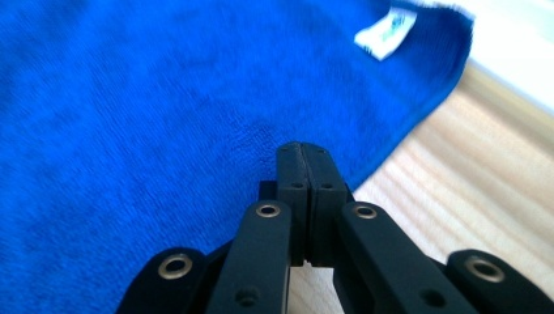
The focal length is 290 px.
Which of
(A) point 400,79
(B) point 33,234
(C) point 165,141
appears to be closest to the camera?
(B) point 33,234

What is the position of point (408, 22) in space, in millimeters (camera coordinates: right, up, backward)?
(74, 75, -159)

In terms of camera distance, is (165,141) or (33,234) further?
(165,141)

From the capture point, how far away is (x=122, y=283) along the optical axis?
0.089m

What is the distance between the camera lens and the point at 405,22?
16.0cm

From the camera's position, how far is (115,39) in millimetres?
162

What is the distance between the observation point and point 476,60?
14.4cm

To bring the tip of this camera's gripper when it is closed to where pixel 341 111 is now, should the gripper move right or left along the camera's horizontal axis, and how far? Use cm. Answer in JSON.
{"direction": "right", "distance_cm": 2.3}

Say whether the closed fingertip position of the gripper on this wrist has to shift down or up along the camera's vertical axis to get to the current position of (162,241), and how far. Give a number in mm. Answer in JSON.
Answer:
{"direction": "down", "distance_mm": 22}

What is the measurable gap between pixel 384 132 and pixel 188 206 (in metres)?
0.090

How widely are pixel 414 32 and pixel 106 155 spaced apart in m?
0.166

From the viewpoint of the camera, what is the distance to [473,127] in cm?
13.9

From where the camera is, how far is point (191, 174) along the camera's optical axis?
0.109 meters

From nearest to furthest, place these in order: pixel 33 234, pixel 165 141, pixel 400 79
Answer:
pixel 33 234 < pixel 165 141 < pixel 400 79

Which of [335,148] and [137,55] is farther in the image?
[137,55]

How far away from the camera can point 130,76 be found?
143mm

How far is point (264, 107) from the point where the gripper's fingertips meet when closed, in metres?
0.036

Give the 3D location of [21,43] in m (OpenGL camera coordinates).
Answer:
(-0.138, 0.061, -0.153)

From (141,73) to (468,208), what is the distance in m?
0.163

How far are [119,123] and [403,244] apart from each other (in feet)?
0.392

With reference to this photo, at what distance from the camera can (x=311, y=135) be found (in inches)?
4.67

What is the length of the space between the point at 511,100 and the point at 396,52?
0.196ft

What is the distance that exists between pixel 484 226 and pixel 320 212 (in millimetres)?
80

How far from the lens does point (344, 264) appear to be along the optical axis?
7.2 centimetres

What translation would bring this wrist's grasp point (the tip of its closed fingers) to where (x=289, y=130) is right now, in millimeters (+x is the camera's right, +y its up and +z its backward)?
(-3, 18, -7)

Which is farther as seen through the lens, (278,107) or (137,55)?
(137,55)

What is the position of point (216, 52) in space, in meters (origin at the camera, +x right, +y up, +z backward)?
(-0.033, 0.057, -0.156)
